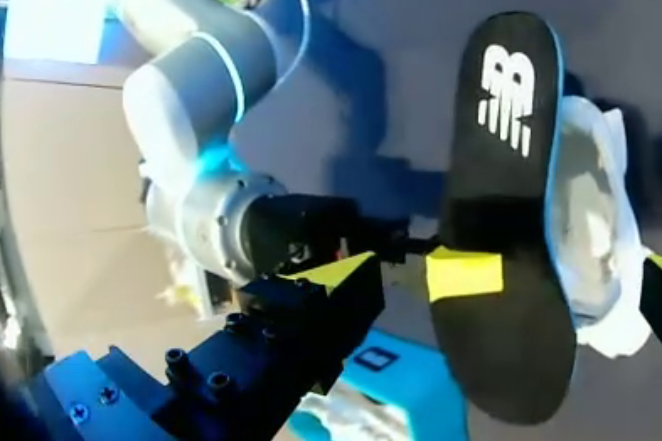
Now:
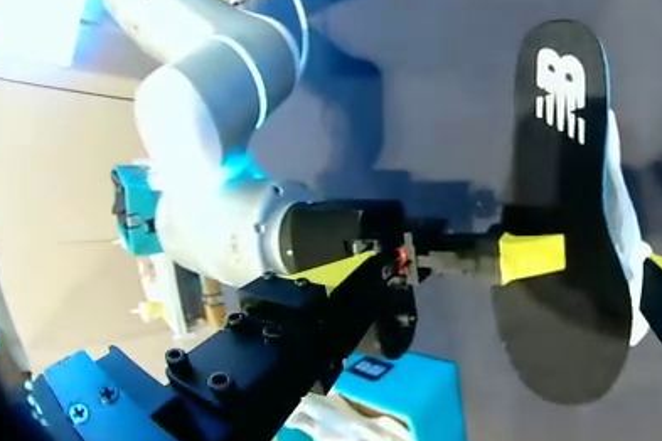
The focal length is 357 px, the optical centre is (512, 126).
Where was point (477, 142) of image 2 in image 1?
hidden
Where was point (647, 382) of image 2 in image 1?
[644, 382]
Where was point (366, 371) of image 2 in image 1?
[371, 361]
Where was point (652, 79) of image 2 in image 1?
out of view
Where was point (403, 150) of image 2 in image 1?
[404, 137]
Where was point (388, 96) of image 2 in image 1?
[396, 88]
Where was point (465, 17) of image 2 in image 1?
[472, 7]
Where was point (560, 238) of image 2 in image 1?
moved
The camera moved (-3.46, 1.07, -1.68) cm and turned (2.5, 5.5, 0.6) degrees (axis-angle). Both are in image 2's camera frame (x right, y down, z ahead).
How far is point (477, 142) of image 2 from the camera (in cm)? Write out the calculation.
In image 1: hidden, so can't triangulate
Depth by eye ≈ 44.8 cm
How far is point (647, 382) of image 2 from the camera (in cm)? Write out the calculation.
In image 1: (644, 382)
Lens distortion: too large to triangulate
Depth by eye ≈ 35.9 cm
